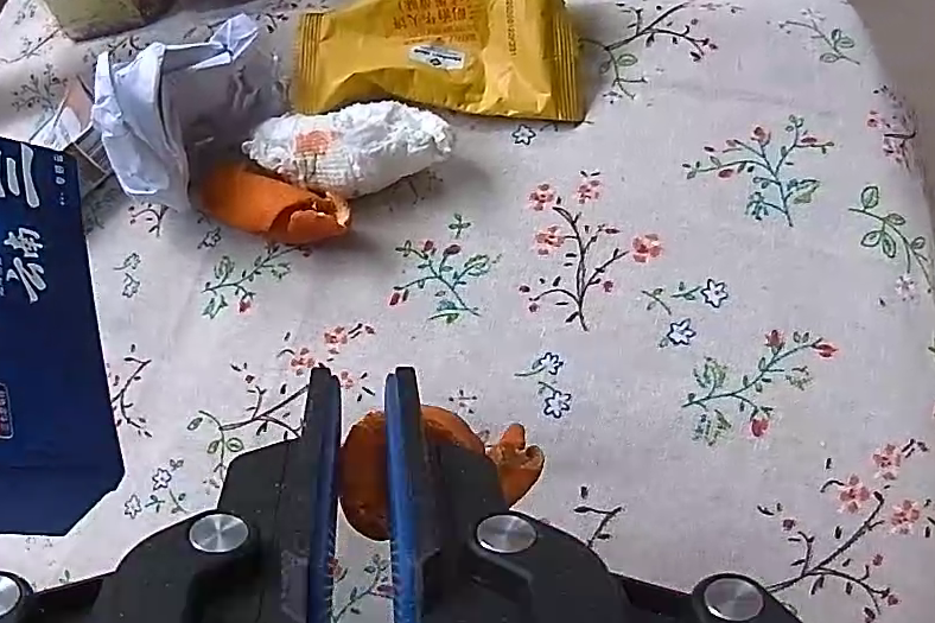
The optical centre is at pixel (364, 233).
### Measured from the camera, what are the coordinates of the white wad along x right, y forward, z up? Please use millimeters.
(-6, 285, 27)

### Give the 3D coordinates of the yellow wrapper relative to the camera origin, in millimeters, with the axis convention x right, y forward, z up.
(34, 309, 78)

